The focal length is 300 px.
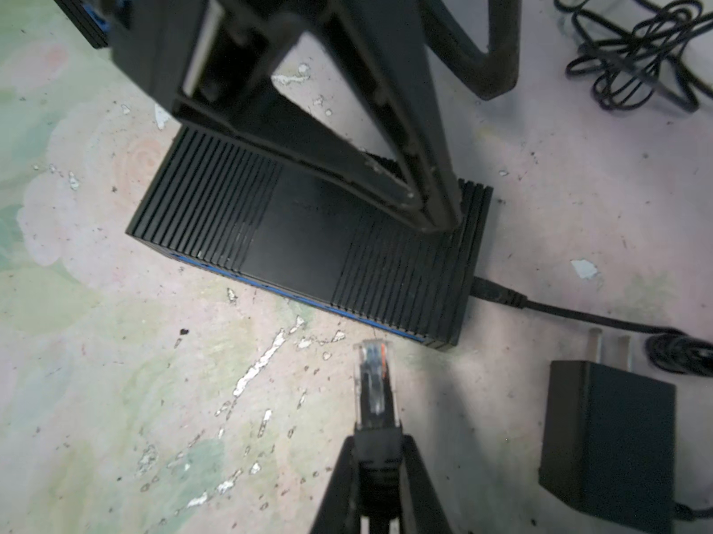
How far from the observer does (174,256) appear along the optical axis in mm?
144

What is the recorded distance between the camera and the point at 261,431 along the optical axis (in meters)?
0.131

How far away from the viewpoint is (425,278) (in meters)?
0.117

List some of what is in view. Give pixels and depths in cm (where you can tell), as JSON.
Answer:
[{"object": "clear plug", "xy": [373, 384]}, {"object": "black switch", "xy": [306, 232], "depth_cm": 12.7}]

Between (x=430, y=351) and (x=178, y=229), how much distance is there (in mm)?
118

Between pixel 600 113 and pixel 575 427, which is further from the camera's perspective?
pixel 600 113

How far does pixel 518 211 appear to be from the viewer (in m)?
0.152

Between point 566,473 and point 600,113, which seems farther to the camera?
point 600,113

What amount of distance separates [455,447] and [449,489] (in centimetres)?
1.5

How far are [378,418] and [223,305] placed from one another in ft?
0.322

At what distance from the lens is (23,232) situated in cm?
16.4

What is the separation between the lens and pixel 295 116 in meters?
0.084

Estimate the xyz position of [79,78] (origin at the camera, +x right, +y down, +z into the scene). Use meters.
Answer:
(-0.159, -0.102, 0.190)

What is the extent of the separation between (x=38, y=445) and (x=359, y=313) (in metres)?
0.150

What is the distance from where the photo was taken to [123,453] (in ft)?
0.435

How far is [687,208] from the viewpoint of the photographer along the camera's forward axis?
147 millimetres

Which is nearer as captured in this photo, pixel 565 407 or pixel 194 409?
pixel 565 407

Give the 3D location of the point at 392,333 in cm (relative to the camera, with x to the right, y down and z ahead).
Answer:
(1.7, 3.0, 13.8)
